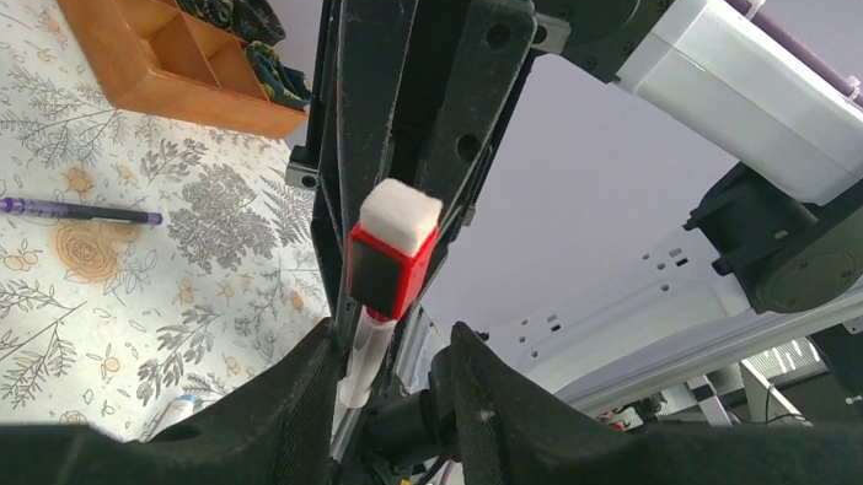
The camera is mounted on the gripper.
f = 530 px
Tell the distance of the fingers tips to the purple pen @ (12, 205). Use a full sentence. Measured at the fingertips, my distance to the purple pen @ (12, 205) is 27 cm.
